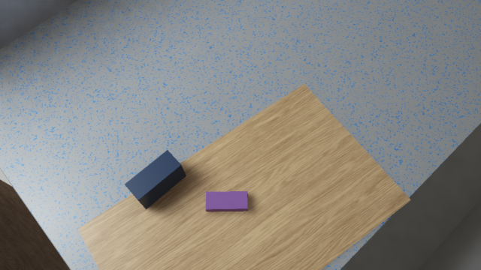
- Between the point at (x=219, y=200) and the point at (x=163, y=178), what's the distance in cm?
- about 14.1 centimeters
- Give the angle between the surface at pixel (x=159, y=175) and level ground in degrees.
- about 1°
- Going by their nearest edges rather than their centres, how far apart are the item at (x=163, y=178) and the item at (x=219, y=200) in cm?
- about 7.0 centimeters
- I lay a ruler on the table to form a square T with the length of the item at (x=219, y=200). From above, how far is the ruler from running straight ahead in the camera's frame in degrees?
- about 0°
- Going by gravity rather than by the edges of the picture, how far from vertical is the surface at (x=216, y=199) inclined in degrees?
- about 90°
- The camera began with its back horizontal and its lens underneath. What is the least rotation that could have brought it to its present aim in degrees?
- about 25°
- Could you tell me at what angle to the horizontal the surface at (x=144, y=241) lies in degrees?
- about 0°
